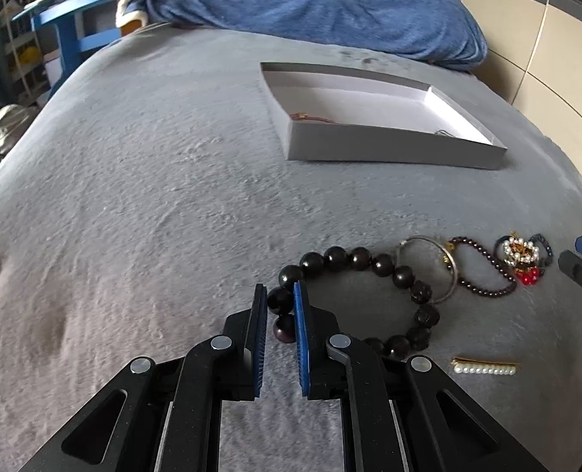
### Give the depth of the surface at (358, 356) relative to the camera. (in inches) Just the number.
3

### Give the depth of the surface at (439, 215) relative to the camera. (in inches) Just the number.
8

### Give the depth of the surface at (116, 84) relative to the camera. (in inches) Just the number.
12

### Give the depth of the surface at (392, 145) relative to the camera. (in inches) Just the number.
8

